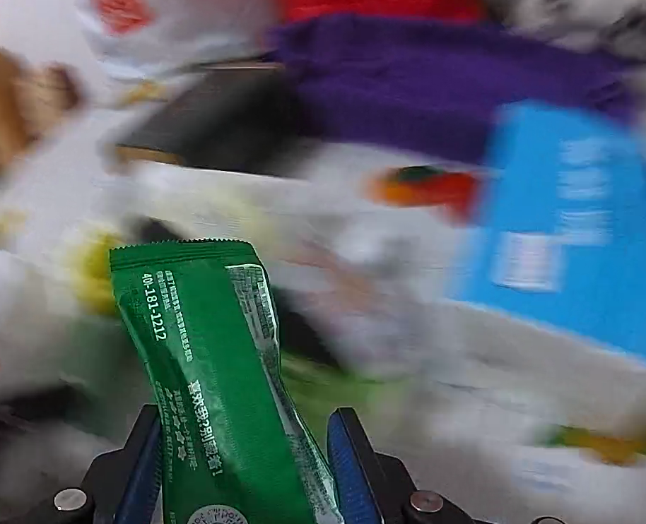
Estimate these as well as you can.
Operator: Depth of the point at (232, 6) from the viewer?
[A] 17.5 inches [B] 31.0 inches
Robot: [A] 17.5 inches
Operator: What's the depth of the point at (54, 122) in this frame?
[A] 48.0 inches [B] 31.0 inches
Robot: [B] 31.0 inches
Operator: how far is the point at (159, 427) from the point at (285, 476) in real life
[A] 2.1 inches [B] 1.4 inches
Robot: [B] 1.4 inches
